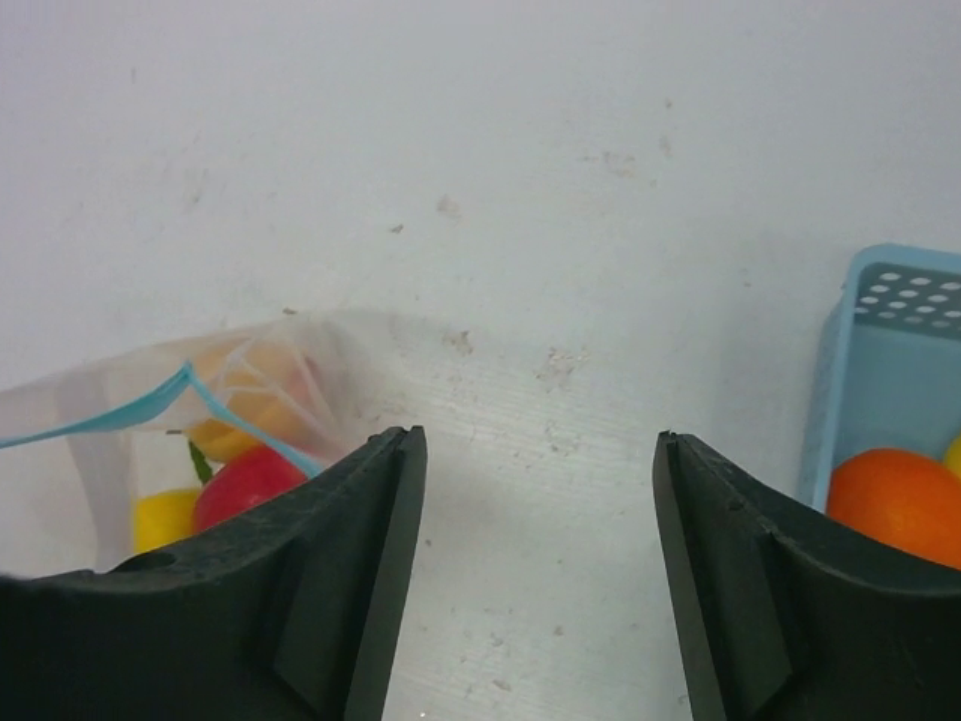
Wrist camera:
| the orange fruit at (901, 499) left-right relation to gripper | right |
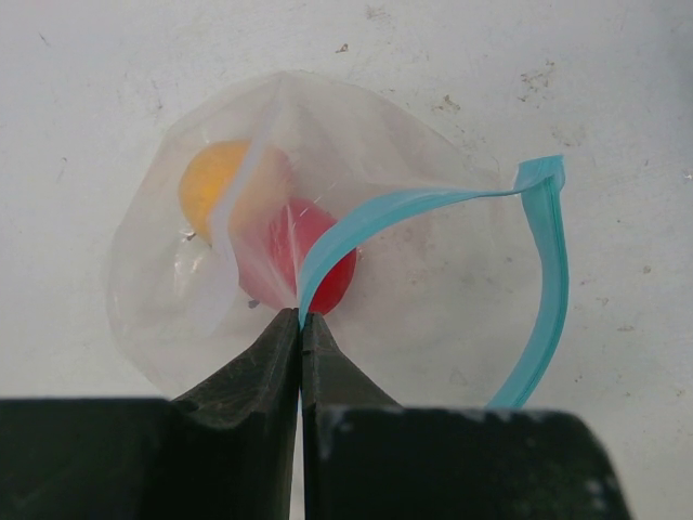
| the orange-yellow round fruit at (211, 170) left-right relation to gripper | left |
